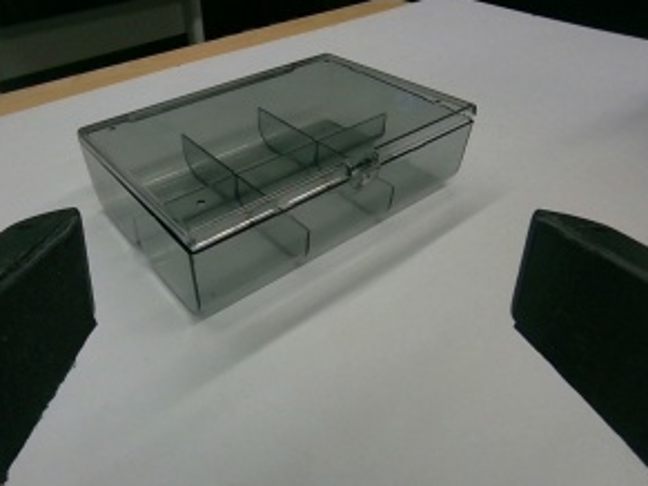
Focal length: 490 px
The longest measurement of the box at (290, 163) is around 202 mm.
